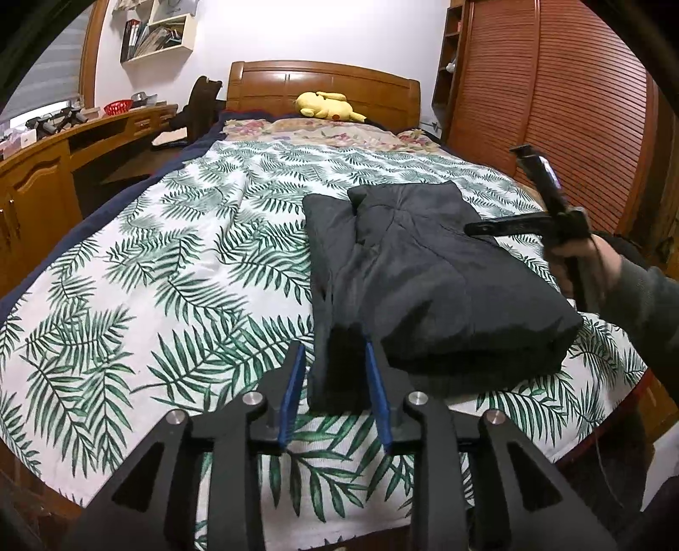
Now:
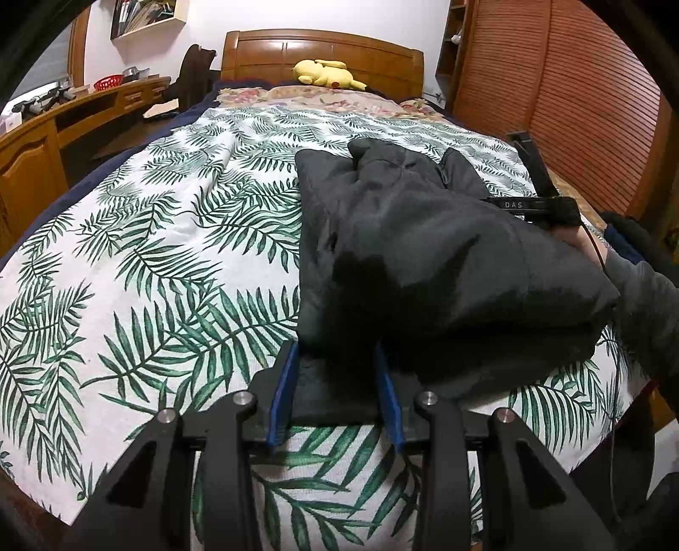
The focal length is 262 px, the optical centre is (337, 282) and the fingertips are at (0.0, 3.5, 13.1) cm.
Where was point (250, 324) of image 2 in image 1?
[275, 341]
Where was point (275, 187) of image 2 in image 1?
[286, 229]
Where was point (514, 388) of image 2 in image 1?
[483, 392]
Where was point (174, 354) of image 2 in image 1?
[215, 367]
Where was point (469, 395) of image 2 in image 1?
[452, 395]
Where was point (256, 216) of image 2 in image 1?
[271, 256]
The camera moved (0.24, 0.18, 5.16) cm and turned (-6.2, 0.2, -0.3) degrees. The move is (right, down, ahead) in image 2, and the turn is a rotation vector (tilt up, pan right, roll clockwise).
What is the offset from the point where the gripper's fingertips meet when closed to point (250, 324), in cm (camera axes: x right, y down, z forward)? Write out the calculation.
Match in image 1: (275, 341)
Lens distortion: small
With the camera's turn undone = (275, 341) rotated by (6.2, -0.2, 0.3) degrees = (275, 312)
Parallax in x = 275 - 250 = 25 px
Pixels from centre = 275 - 337 = -62 px
Depth = (focal length · move right - pixels from centre · move ahead) / parallax = (262 · 0.24 - (-62) · 5.16) / 25 = (62.88 - (-319.92)) / 25 = 382.8 / 25 = 15.3 cm
Right of the camera ≈ -5.4 cm
Down from the camera ≈ 2.6 cm
From the fingertips = (right, down, depth) - fingertips = (-5.4, 2.6, 15.3) - (0.0, 3.5, 13.1) = (-5.4, -0.9, 2.2) cm
Between the fingers? no
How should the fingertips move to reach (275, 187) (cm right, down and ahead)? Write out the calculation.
Match in image 1: (286, 229)
Lens distortion: too large to triangulate
Depth by eye ≈ 30.8 cm
Right of the camera ≈ -7.9 cm
Down from the camera ≈ -11.9 cm
From the fingertips = (right, down, depth) - fingertips = (-7.9, -11.9, 30.8) - (0.0, 3.5, 13.1) = (-7.9, -15.4, 17.7) cm
Between the fingers? no
